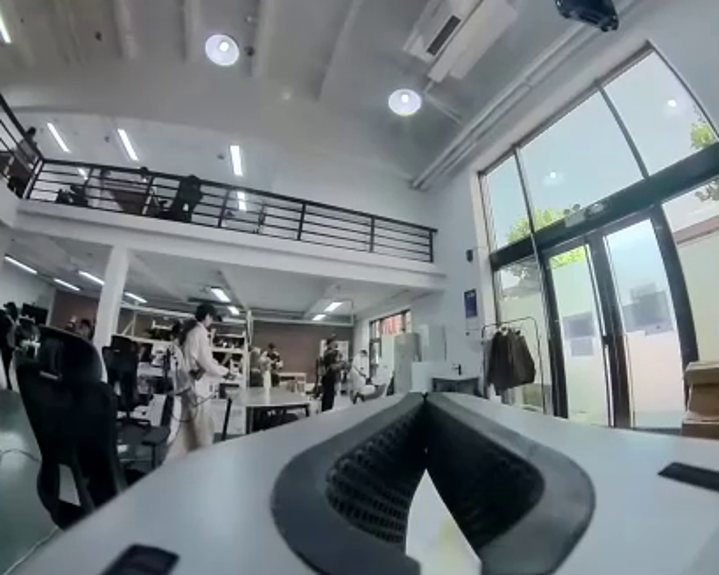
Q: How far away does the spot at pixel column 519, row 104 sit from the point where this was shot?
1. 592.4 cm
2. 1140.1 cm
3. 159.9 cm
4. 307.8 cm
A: 4
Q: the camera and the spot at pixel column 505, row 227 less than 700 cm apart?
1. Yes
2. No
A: 1
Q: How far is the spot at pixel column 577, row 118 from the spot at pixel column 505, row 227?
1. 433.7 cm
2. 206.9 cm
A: 2
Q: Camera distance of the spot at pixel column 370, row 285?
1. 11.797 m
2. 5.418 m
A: 2
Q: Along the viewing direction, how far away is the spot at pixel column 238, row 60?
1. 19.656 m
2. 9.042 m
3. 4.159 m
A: 3
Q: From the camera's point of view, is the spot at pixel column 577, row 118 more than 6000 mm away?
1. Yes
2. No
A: 2
